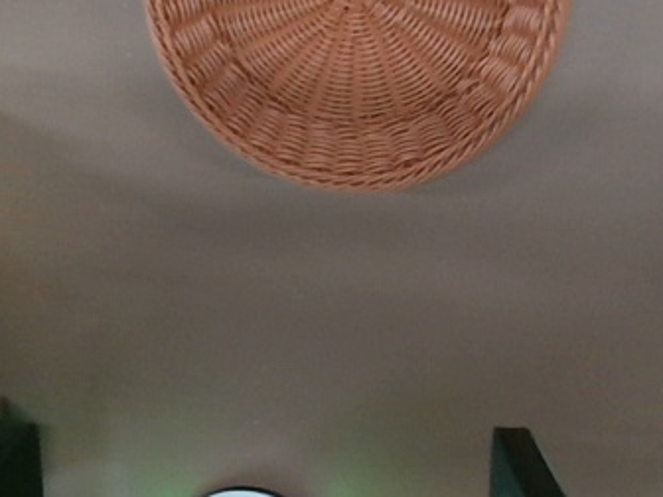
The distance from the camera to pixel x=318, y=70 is 57.6 centimetres.
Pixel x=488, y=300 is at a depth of 65.4 centimetres.
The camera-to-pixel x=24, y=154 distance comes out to 65.0 centimetres.
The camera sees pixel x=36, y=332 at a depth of 72.5 centimetres.
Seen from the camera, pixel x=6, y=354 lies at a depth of 74.0 centimetres.
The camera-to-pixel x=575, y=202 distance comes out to 60.9 centimetres.
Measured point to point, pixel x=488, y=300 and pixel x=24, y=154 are 41.5 centimetres apart.
